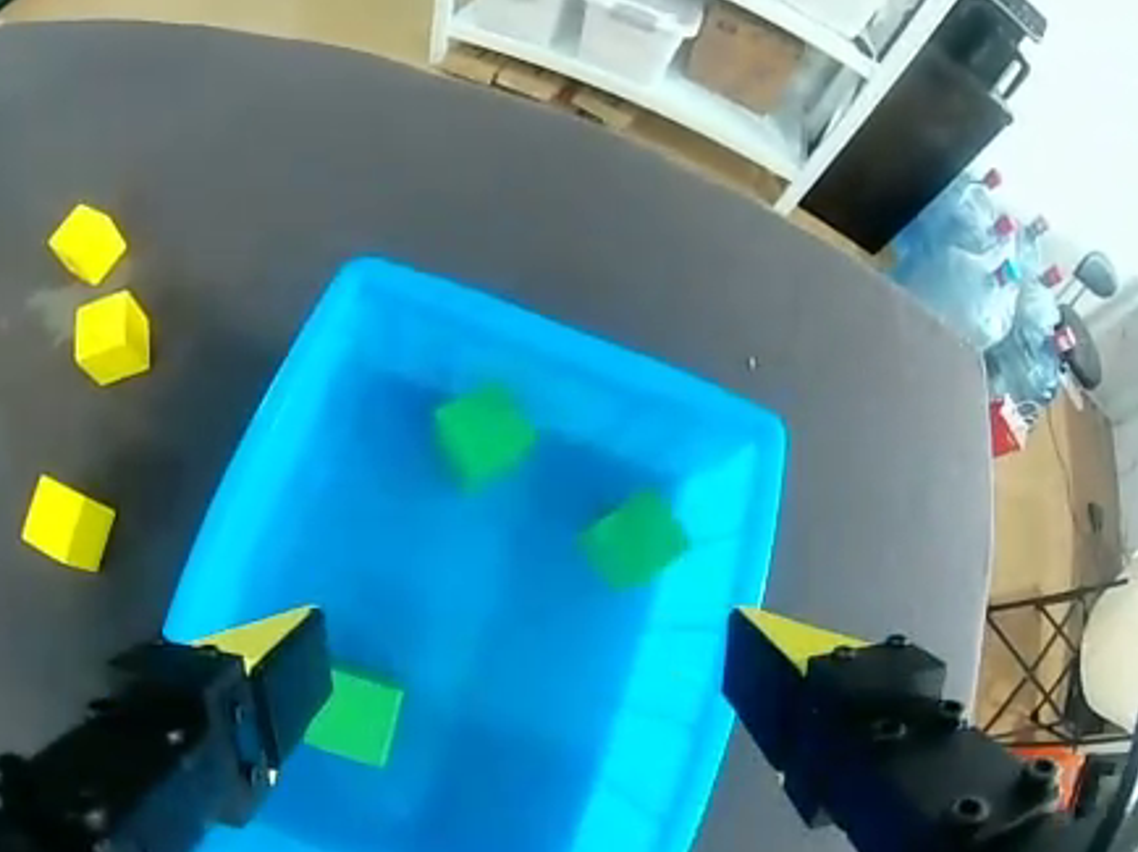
(1) If the sharp-edged yellow cube at (90,245) were in the middle of the frame, which direction, left or right, would the camera turn to put the green plastic cube at (486,433) there instead?
Solution: right
(2) Pushing the green plastic cube at (486,433) away from the sharp-edged yellow cube at (90,245): right or left, camera view?
Solution: right
(3) If the photo is rotated 90 degrees clockwise, which ends up farther right: the sharp-edged yellow cube at (90,245) or the green plastic cube at (486,433)?
Solution: the sharp-edged yellow cube
